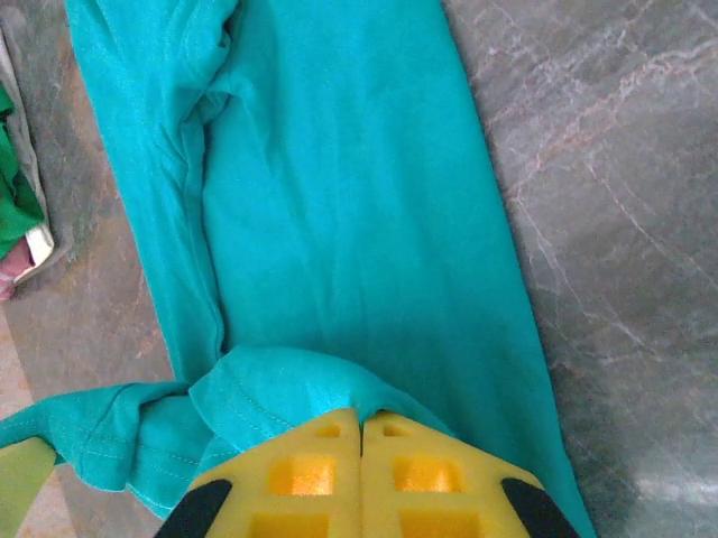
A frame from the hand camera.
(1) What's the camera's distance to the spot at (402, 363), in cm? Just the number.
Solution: 16.3
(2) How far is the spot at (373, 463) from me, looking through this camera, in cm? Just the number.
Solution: 6.7
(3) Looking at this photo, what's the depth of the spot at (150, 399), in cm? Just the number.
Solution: 20.4
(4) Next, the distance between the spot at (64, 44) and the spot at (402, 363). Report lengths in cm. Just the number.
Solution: 32.9
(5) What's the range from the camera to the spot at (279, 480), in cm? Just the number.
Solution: 7.0
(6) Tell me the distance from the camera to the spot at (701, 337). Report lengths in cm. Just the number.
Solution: 11.3
